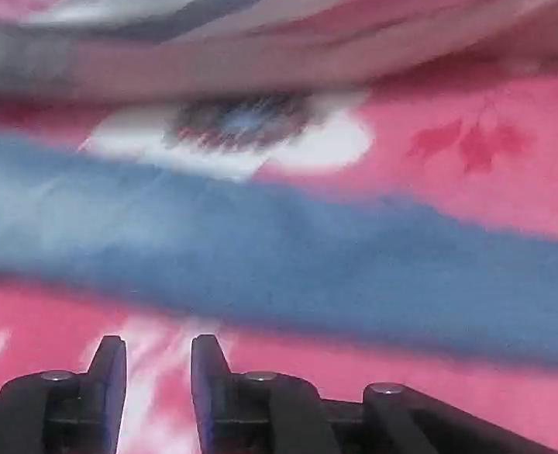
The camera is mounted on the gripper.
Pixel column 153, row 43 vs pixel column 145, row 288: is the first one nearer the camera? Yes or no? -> no
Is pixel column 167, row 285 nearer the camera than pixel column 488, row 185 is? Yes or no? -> yes
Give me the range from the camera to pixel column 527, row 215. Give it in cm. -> about 40.8 centimeters
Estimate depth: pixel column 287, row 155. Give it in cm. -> about 46.9 centimeters
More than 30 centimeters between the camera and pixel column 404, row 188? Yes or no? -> yes
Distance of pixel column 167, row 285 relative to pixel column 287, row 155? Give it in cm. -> about 18.4 centimeters
